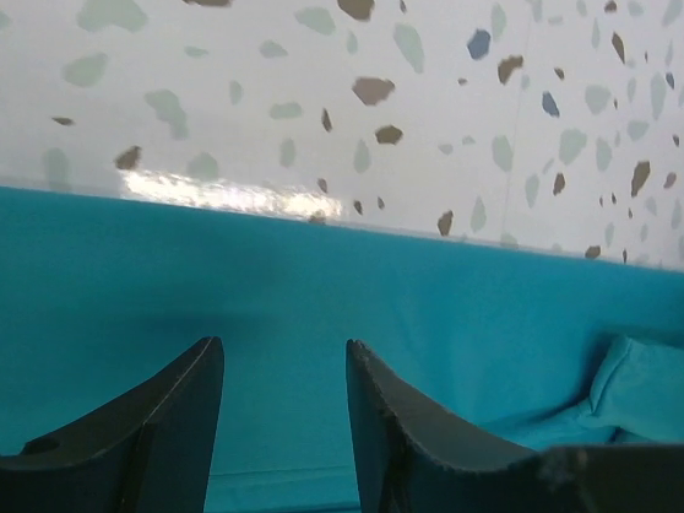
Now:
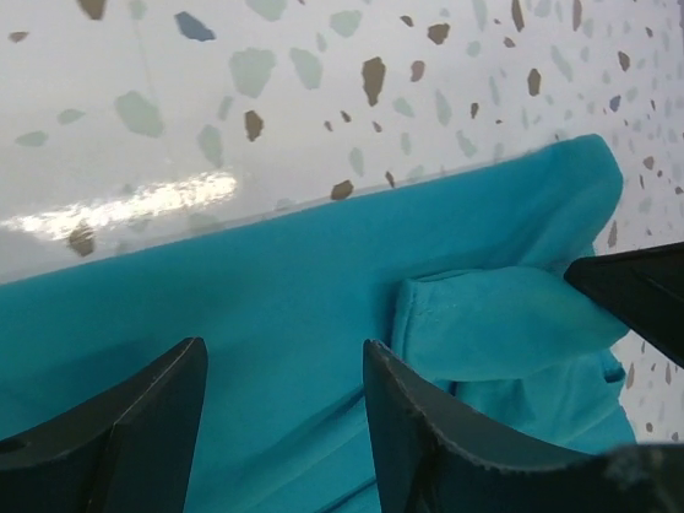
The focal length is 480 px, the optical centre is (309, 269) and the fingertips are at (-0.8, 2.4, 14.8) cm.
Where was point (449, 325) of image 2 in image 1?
[642, 381]
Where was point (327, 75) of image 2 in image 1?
[613, 163]
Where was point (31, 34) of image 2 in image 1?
[468, 82]
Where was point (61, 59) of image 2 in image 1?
[477, 103]
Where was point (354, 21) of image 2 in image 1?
[642, 130]
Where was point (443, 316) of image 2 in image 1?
[641, 372]
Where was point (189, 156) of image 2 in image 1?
[517, 192]
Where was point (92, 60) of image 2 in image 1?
[491, 109]
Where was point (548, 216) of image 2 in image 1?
out of view
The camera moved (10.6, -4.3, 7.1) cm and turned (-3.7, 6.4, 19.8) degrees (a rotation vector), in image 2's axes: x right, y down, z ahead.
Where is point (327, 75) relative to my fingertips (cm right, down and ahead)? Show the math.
In image 1: (613, 163)
Lens distortion: small
Without the rotation = (613, 163) rotated by (3.7, -6.4, -19.8) degrees = (493, 52)
Shift in x = 493 - 327 = 166 px
Pixels from centre = 493 - 309 = 184 px
Depth = (focal length × move right - pixels from centre × move ahead) / shift = (480 × 10.6 - 184 × 7.1) / 166 = (5088 - 1306.4) / 166 = 3781.6 / 166 = 22.8 cm
Right of the camera = (x - centre x) × depth / focal length = (327 - 309) × 22.8 / 480 = 0.9 cm
Down from the camera = (y - centre y) × depth / focal length = (75 - 269) × 22.8 / 480 = -9.2 cm
Offset = (right, down, depth) - fingertips = (0.9, -9.2, 22.8) - (-0.8, 2.4, 14.8) = (1.7, -11.6, 8.0) cm
Between the fingers? no
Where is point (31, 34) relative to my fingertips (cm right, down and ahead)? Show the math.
In image 1: (468, 82)
Lens distortion: small
Without the rotation = (468, 82) rotated by (3.7, -6.4, -19.8) degrees = (338, 16)
Shift in x = 338 - 31 = 307 px
Pixels from centre = 338 - 309 = 29 px
Depth = (focal length × move right - pixels from centre × move ahead) / shift = (480 × 10.6 - 29 × 7.1) / 307 = (5088 - 205.9) / 307 = 4882.1 / 307 = 15.9 cm
Right of the camera ≈ -9.4 cm
Down from the camera ≈ -7.9 cm
Offset = (right, down, depth) - fingertips = (-9.4, -7.9, 15.9) - (-0.8, 2.4, 14.8) = (-8.6, -10.3, 1.1) cm
Between the fingers? no
